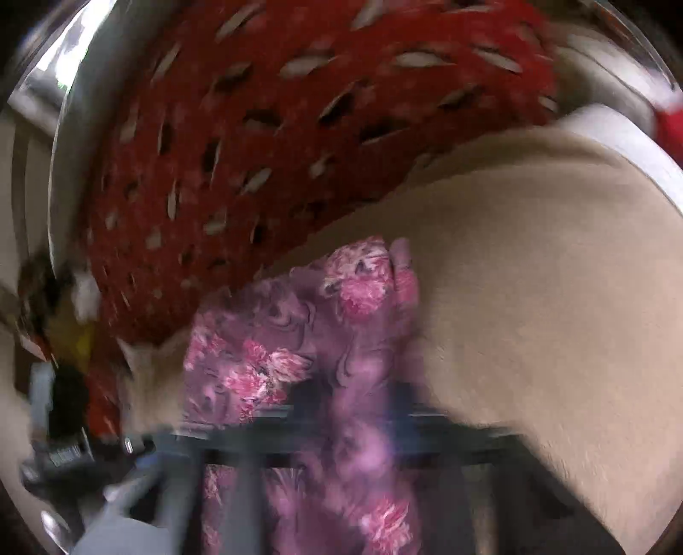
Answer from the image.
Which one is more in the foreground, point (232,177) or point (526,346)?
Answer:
point (526,346)
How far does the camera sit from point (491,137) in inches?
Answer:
6.2 in
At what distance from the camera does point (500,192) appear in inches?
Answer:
5.3 in
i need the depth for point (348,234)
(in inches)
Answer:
8.1 in
